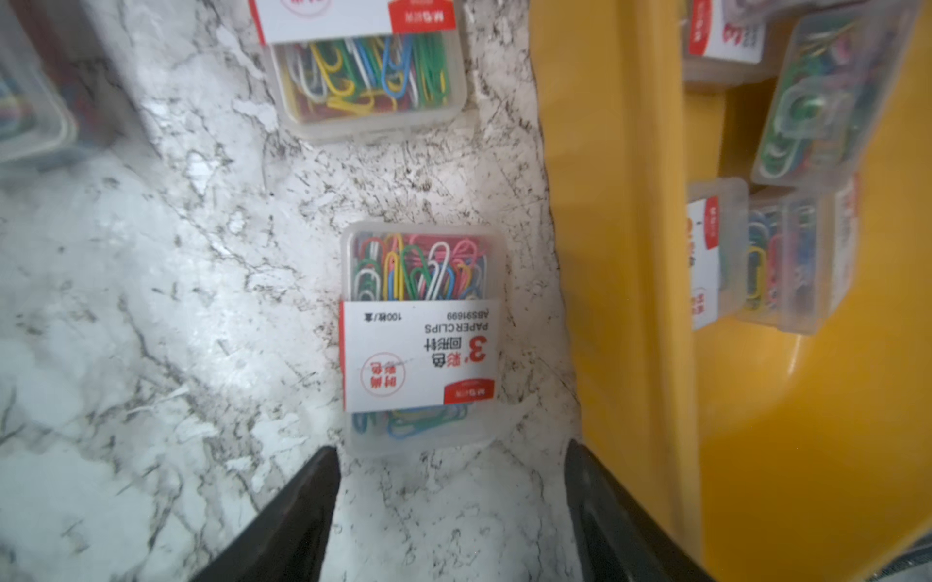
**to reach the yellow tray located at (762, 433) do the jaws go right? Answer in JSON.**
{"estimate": true}

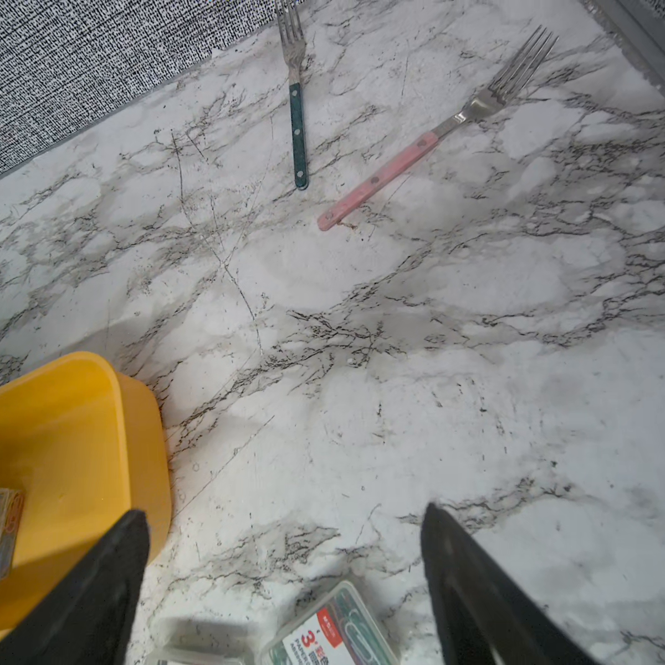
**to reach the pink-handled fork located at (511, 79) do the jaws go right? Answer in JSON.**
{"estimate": true}

